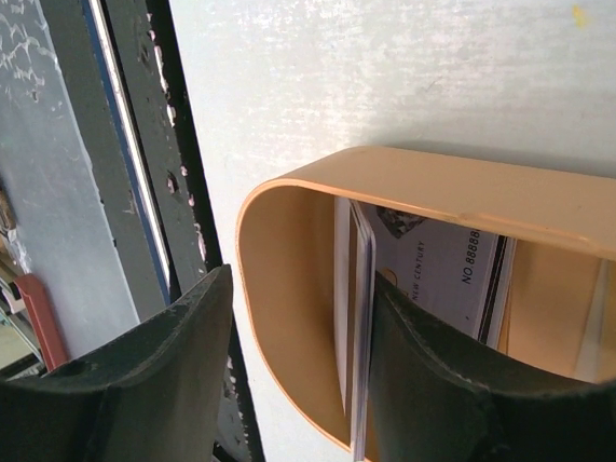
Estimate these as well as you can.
Operator: If I'm looking through this camera, how far away is the point at 415,42?
A. 18.7 centimeters B. 13.3 centimeters C. 6.8 centimeters D. 9.5 centimeters
Robot: B. 13.3 centimeters
Operator: If I'm looking through this camera, how far away is the point at 2,1?
A. 84.1 centimeters B. 51.9 centimeters C. 136.4 centimeters D. 32.0 centimeters
Robot: D. 32.0 centimeters
Operator: If I'm looking through this camera, how far away is the point at 199,454?
A. 9.9 centimeters B. 21.3 centimeters C. 4.6 centimeters D. 2.1 centimeters
Robot: A. 9.9 centimeters
Operator: If I'm looking through this camera, how far away is the point at 438,344?
A. 8.6 centimeters B. 14.0 centimeters
Robot: A. 8.6 centimeters
Operator: If I'm looking through this camera, how far away is the point at 145,442?
A. 1.8 centimeters B. 3.4 centimeters C. 6.4 centimeters
Robot: C. 6.4 centimeters
Operator: If I'm looking through this camera, how far away is the point at 474,109?
A. 18.8 centimeters B. 13.0 centimeters
Robot: B. 13.0 centimeters
Operator: Depth of the point at 59,190 from the viewer?
A. 9.7 centimeters B. 39.9 centimeters C. 19.7 centimeters D. 80.7 centimeters
Robot: B. 39.9 centimeters
